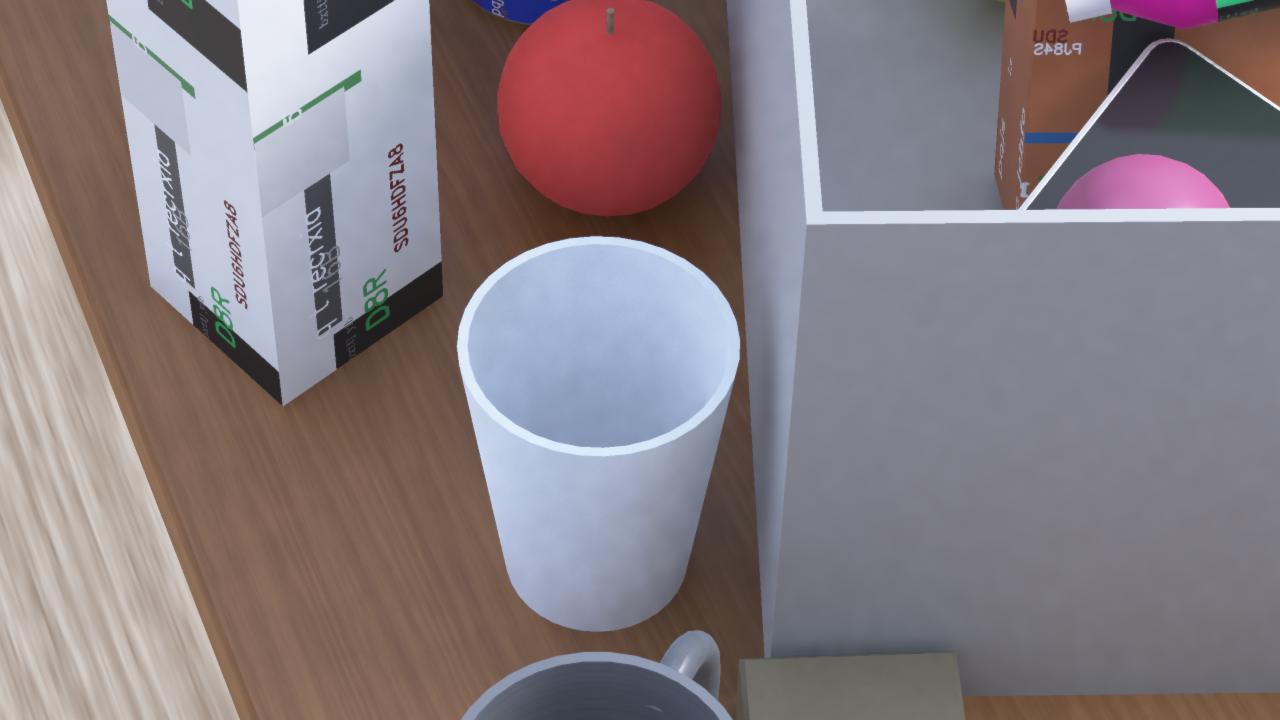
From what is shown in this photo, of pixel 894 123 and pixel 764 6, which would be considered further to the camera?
pixel 894 123

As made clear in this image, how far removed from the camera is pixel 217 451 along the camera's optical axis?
106.4 cm

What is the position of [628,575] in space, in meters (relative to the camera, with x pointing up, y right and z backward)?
(-0.065, -0.003, -0.995)

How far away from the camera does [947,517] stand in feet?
3.075

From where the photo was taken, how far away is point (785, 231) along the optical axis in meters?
0.912

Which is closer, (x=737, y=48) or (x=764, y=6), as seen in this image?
(x=764, y=6)

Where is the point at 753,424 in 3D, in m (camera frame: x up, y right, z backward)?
(-0.021, 0.036, -1.062)

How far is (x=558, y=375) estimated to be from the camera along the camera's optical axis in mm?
1017

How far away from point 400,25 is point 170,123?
0.081 meters

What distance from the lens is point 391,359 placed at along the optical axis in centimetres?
108.9

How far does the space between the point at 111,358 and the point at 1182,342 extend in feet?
1.255

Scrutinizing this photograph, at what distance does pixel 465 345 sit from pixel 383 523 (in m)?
0.111

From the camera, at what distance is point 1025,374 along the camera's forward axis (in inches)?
34.92

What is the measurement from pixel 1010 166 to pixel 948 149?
0.052 meters

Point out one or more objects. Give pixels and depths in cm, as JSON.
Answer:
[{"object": "cup", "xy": [597, 383], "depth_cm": 102.2}]

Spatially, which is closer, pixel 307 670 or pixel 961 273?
pixel 961 273

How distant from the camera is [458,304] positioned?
3.623 ft

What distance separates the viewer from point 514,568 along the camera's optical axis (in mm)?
1016
